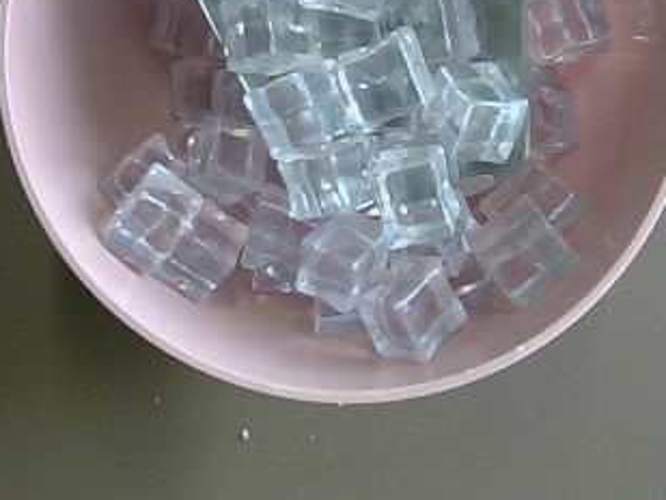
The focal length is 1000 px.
The point at <192, 363> — depth in centimeters? No need to be exact. Leave out the unit.
28
Depth estimate for the point at <317, 440>, please. (in centimeters) No need to be exact. Leave out the unit.
38
what's the gap in depth from the point at <197, 175> to the point at <130, 423>
(in centimeters) No need to be exact. Leave out the unit.
6
Guess how far the point at <326, 223> is from the lens. (in centimeters) No need to be exact. Leave out the unit.
30
What depth would a depth sensor at the camera report for the point at <561, 354> in centimeters? No need to be exact. Leave out the unit.
39
